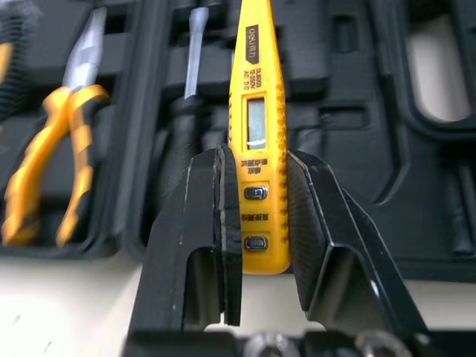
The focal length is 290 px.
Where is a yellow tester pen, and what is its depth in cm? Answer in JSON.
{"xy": [256, 88], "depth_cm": 9.6}
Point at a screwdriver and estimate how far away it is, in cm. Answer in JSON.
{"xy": [182, 146], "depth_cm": 16.7}
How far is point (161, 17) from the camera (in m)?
0.208
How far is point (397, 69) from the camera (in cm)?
16.7
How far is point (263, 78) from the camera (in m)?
0.097
